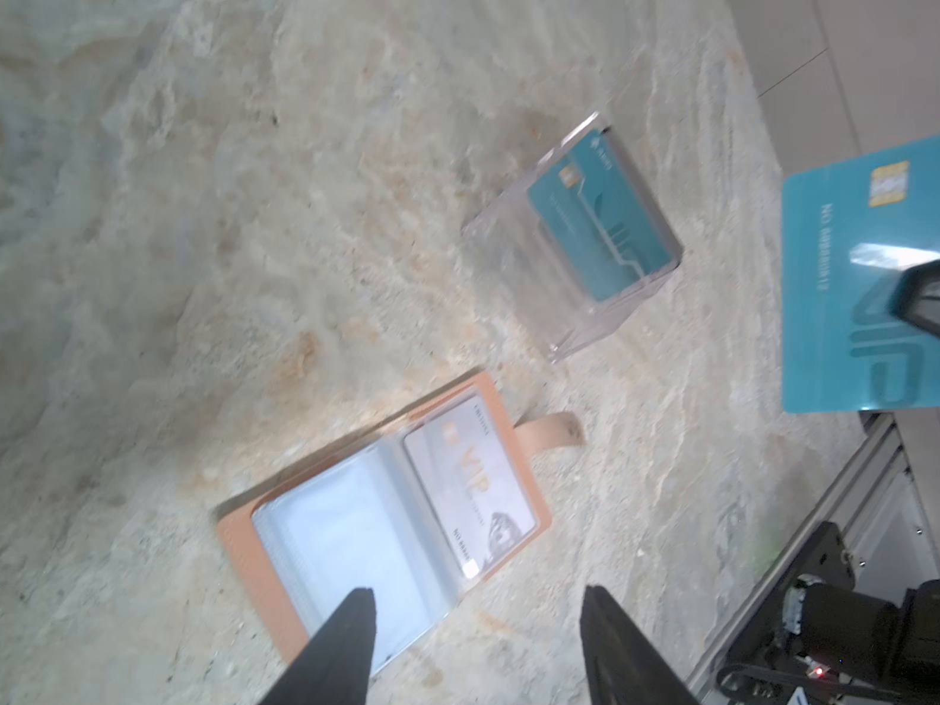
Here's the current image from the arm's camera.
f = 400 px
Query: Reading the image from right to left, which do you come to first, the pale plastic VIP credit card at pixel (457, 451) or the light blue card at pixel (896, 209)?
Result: The light blue card
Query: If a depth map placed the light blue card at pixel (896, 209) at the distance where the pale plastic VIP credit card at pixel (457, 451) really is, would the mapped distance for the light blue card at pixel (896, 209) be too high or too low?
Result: Too high
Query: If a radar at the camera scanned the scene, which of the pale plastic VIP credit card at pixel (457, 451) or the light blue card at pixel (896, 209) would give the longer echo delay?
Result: The pale plastic VIP credit card
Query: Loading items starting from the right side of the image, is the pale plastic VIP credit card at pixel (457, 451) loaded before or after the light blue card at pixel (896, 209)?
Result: After
